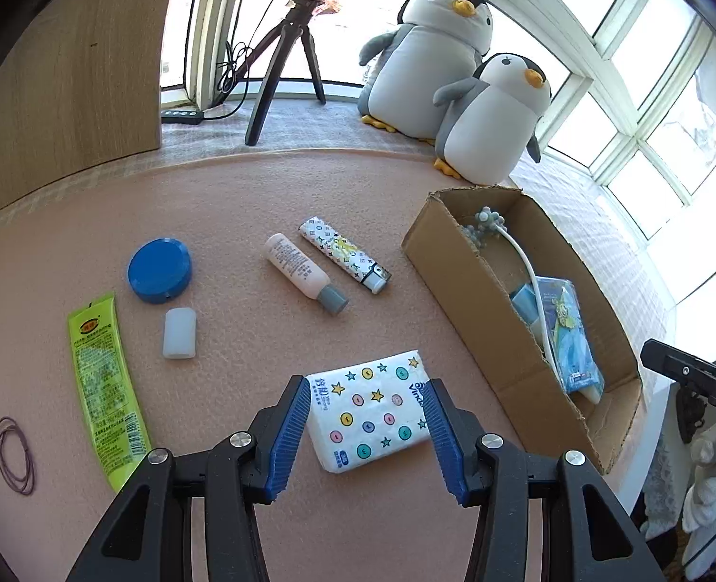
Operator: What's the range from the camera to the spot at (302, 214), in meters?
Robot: 0.251 m
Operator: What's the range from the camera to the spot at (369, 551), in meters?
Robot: 0.121 m
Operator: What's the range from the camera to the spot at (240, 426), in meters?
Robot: 0.146 m
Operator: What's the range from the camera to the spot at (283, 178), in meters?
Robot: 0.273 m
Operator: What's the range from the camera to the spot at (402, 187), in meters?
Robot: 0.320 m
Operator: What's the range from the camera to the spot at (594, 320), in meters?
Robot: 0.247 m
